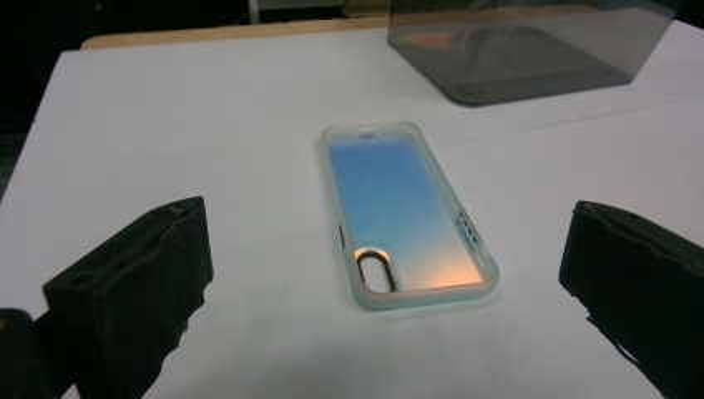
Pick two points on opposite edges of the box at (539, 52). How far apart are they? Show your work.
Real span ≈ 24.1 cm
Edges: (399, 52), (650, 52)
Span in pixels = 650 - 399 = 251 px
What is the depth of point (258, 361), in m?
0.151
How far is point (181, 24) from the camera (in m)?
1.551
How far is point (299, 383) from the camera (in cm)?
14.6
